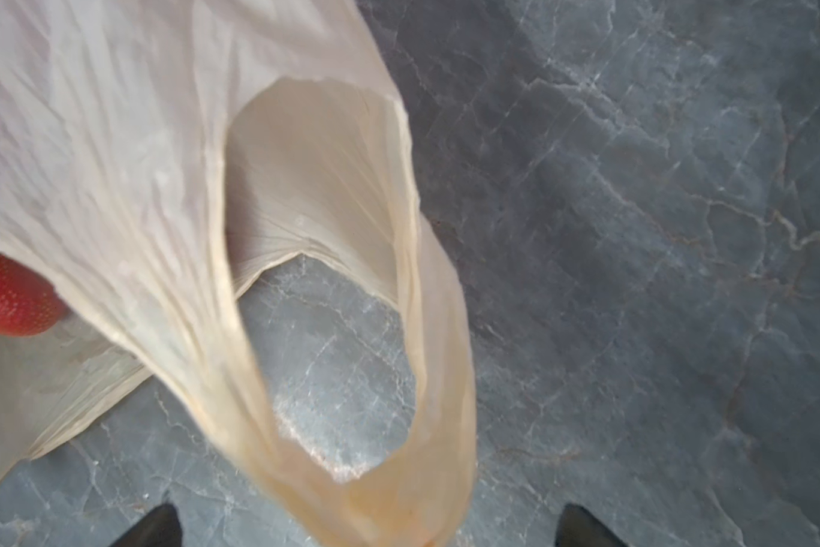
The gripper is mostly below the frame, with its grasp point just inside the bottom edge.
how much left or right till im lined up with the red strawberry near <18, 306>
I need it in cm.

Left: 16.4 centimetres.

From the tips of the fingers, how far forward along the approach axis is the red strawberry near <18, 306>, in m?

0.111 metres.

